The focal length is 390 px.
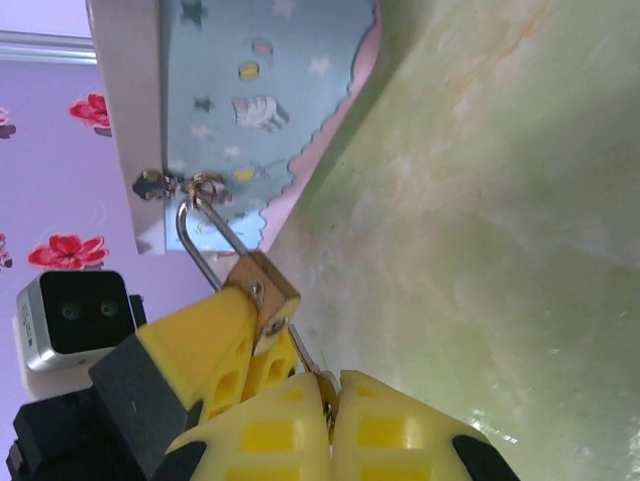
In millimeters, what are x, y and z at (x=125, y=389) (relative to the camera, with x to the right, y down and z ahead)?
(-68, 52, 137)

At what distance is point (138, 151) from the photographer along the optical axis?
0.142 metres

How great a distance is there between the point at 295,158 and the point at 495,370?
10.6 centimetres

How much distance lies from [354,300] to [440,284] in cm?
6.3

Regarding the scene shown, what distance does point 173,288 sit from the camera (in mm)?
717

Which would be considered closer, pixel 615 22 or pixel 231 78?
pixel 615 22

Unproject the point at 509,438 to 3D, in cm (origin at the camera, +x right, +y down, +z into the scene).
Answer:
(5.2, 5.5, 10.7)

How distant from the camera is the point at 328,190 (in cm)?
19.9

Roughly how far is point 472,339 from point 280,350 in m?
0.072

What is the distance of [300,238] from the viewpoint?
0.244m

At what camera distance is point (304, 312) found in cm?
25.1

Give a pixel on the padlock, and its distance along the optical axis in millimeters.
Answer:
[271,289], 135 millimeters

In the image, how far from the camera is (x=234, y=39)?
0.371ft

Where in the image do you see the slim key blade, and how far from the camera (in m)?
[306,354], 0.161 m

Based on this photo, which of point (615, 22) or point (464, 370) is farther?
point (464, 370)

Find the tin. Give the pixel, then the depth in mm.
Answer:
(259, 99), 132 mm

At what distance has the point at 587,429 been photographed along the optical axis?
0.284 ft

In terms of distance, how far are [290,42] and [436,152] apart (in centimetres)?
5.6

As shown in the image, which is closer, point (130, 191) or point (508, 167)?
point (508, 167)

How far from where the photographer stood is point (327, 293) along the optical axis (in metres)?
0.215
